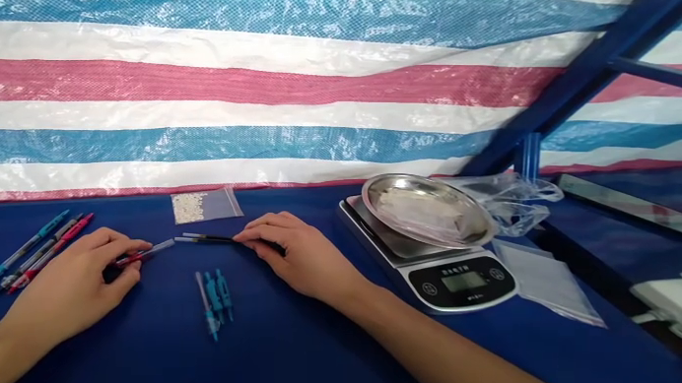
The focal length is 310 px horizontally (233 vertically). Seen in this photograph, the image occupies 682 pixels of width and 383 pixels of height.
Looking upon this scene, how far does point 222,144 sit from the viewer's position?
17.39 inches

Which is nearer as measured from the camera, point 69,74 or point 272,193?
point 69,74

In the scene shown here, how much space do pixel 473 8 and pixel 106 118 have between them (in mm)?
464

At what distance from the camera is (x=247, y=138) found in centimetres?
45.4

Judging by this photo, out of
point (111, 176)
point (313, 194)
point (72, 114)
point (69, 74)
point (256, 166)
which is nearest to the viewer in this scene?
point (69, 74)

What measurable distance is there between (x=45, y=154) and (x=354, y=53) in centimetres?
45.3

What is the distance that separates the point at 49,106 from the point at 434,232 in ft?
1.736

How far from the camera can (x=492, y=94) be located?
50.6 cm

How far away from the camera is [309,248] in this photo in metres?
0.372

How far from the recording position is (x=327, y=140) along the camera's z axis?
50.8 centimetres

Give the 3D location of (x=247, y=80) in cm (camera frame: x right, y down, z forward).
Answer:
(-10.1, -17.6, 34.5)

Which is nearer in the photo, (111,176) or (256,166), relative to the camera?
(111,176)

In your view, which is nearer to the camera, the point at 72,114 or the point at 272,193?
the point at 72,114

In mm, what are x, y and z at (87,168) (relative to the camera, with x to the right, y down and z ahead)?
(-365, -30, 373)

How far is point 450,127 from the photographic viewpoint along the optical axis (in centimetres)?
53.2

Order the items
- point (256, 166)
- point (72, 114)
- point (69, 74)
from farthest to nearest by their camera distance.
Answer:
point (256, 166)
point (72, 114)
point (69, 74)

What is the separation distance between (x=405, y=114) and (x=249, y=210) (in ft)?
0.968

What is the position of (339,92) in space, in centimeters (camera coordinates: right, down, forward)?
(0.6, -17.8, 43.6)

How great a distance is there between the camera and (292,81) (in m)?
0.364

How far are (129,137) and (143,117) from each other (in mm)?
49

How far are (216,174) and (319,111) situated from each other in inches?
8.15

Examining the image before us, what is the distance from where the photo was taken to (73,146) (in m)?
0.338

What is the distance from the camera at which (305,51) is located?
33.3cm
